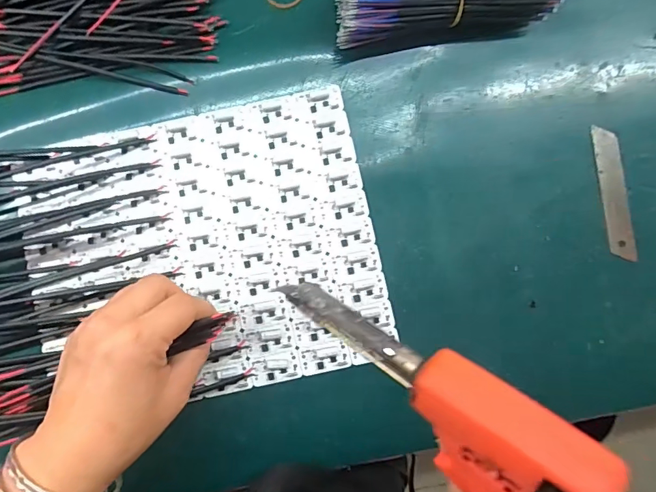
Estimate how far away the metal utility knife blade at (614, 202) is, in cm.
31.4
